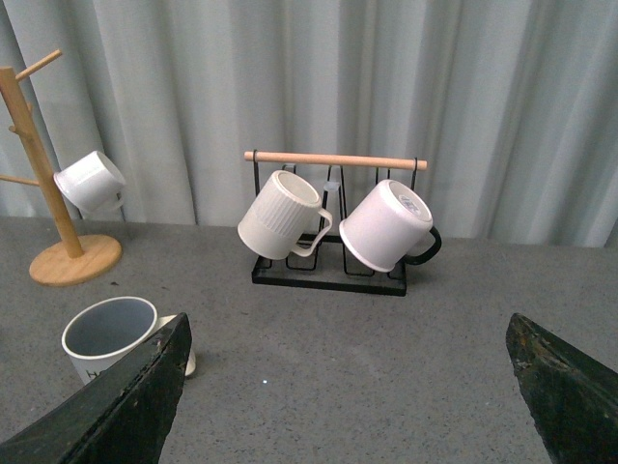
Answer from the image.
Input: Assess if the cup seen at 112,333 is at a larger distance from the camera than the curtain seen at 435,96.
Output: No.
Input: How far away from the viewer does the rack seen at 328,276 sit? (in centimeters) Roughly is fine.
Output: About 58cm from the camera.
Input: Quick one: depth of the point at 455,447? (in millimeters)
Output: 356mm.
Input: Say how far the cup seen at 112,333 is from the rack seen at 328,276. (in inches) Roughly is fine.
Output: I get 12in.
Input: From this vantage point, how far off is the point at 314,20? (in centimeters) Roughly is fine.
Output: 54cm.
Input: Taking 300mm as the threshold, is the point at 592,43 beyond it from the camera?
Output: Yes.
